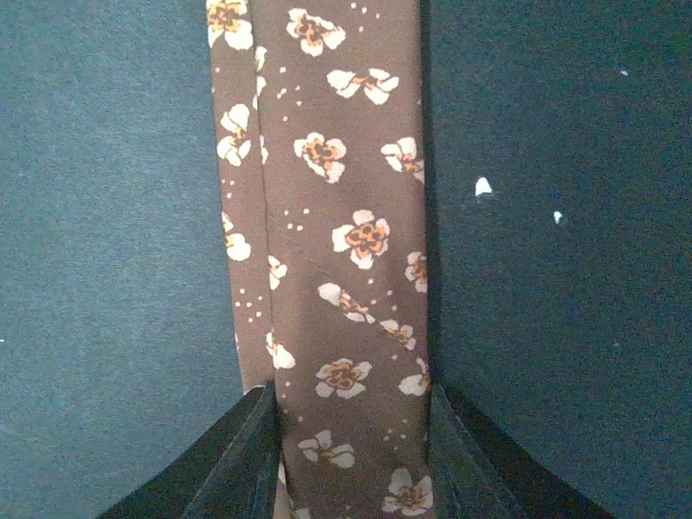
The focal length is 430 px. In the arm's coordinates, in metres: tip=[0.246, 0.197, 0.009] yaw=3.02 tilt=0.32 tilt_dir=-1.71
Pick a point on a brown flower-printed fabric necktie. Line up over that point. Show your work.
Brown flower-printed fabric necktie: at (316, 78)
Spot straight below the gripper: (353, 408)
Gap right in the image ≈ -0.007 m
Gap up in the image ≈ 0.070 m
Image right, in the arm's axes = (cos(yaw), sin(yaw)) = (cos(3.02), sin(3.02)) = (-0.993, 0.121)
Image up, in the arm's axes = (-sin(yaw), cos(yaw)) = (-0.121, -0.993)
Move = gap right × image right + gap up × image up = -0.007 × (-0.993, 0.121) + 0.070 × (-0.121, -0.993) = (-0.002, -0.070) m
New position = tip + move = (0.246, 0.197) + (-0.002, -0.070) = (0.244, 0.127) m
Distance to move = √((-0.002)² + (-0.070)²) = 0.070 m
Already lined up (within 0.02 m)? 0.070 ≥ 0.02, so no
